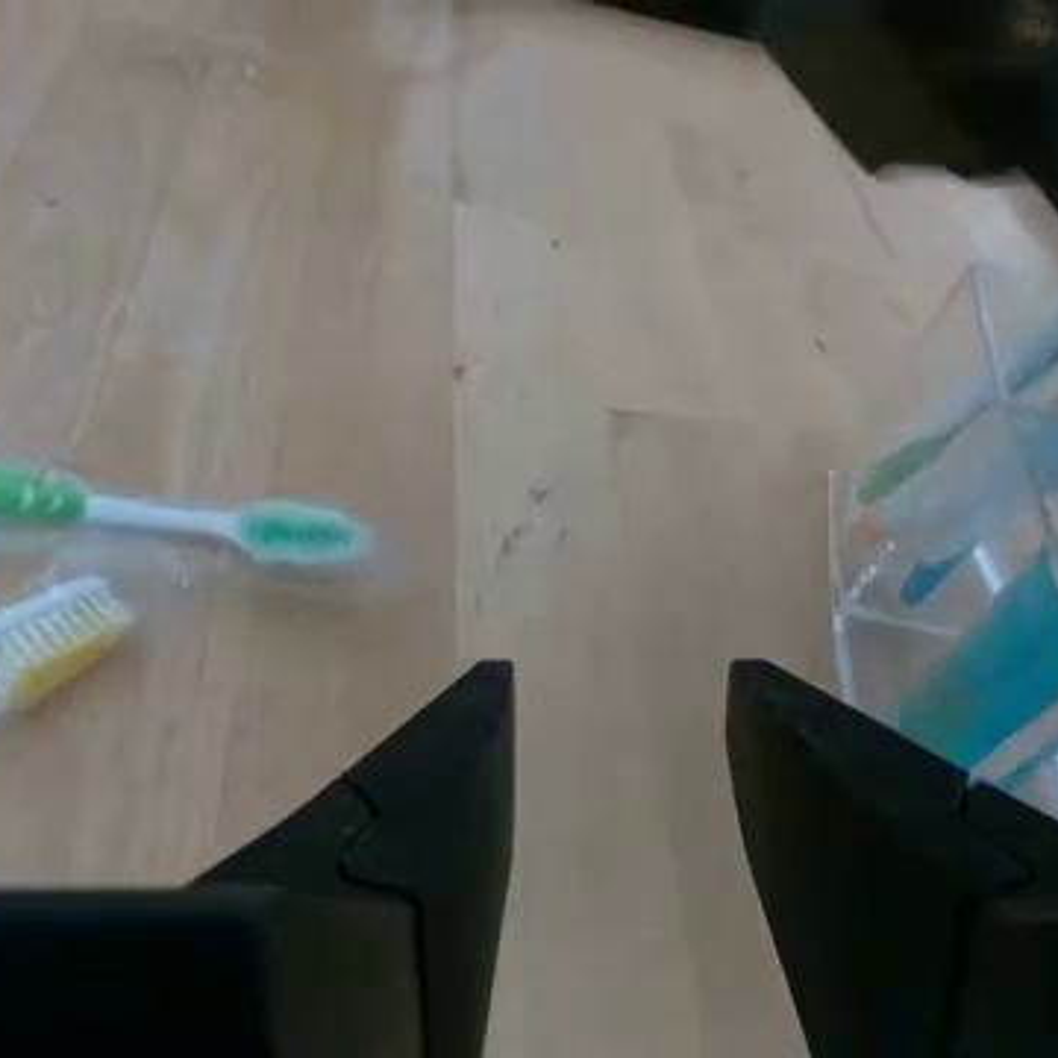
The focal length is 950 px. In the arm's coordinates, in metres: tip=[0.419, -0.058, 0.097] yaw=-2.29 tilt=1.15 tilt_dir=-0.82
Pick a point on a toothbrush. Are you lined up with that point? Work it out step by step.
Toothbrush: pixel (30, 648)
Going straight down, the gripper lands at: (467, 981)
Gap right in the picture ≈ -0.092 m
Gap up in the picture ≈ 0.051 m
Picture right, in the arm's axes = (cos(yaw), sin(yaw)) = (cos(-2.29), sin(-2.29)) = (-0.659, -0.752)
Picture up, in the arm's axes = (-sin(yaw), cos(yaw)) = (0.752, -0.659)
Move = gap right × picture right + gap up × picture up = -0.092 × (-0.659, -0.752) + 0.051 × (0.752, -0.659) = (0.099, 0.036) m
New position = tip + move = (0.419, -0.058) + (0.099, 0.036) = (0.518, -0.022) m
Length of the move = √(0.099² + 0.036²) = 0.105 m
Lined up (within 0.02 m)? 0.105 ≥ 0.02, so no
